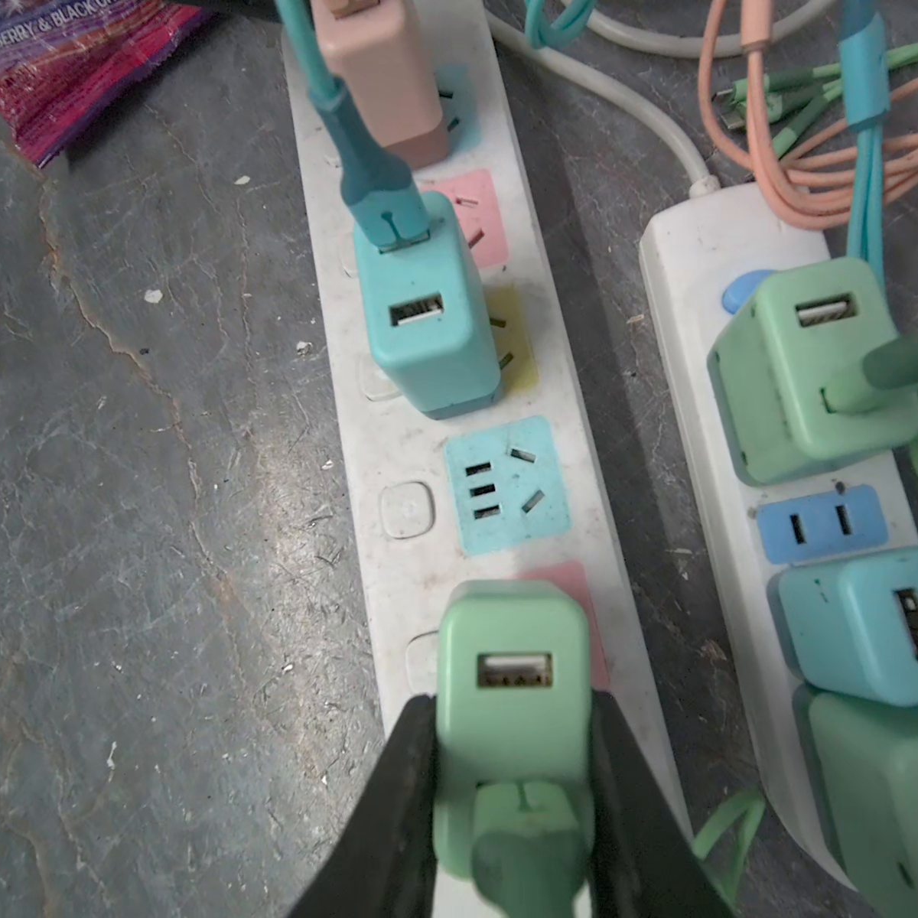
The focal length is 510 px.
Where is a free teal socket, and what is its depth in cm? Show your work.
Position in the image: (506, 484)
Edges: (491, 428), (520, 542)
Apparent size = √((520 - 491)² + (542 - 428)²) = 118 px
Real size ≈ 3.4 cm
Depth = focal length × real size / apparent size = 510 × 3.4 / 118 = 14.7 cm
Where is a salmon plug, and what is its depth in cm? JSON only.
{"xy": [380, 71], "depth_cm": 14.6}
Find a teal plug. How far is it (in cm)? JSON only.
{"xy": [426, 317], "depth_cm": 11.8}
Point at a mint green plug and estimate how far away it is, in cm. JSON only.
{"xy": [509, 636], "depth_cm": 8.5}
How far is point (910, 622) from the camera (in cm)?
10.2
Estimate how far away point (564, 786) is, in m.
0.082
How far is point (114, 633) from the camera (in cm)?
19.2
